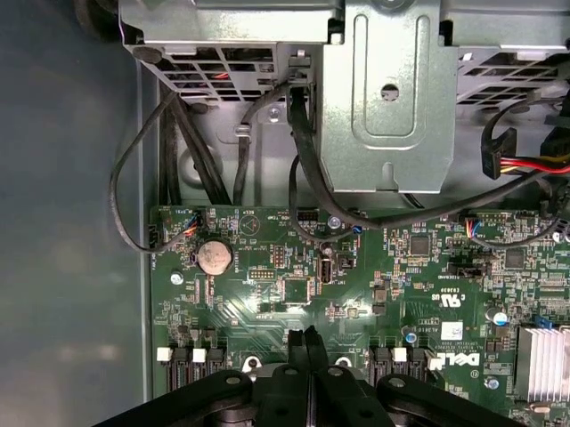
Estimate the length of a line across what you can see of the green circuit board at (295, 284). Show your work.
Physical size ≈ 22.8 cm
Opposite edges: (152, 257), (518, 326)
Size in the image = √((518 - 152)² + (326 - 257)²) = 372 px
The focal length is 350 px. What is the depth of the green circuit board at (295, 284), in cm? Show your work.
Depth = focal length × physical size / size in the image = 350 × 22.8 / 372 = 21.5 cm
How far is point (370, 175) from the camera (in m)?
0.13
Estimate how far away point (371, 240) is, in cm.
21.1
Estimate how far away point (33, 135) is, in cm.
11.9
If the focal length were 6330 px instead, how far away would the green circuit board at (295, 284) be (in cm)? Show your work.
Depth = focal length × physical size / size in the image = 6330 × 22.8 / 372 = 388.0 cm
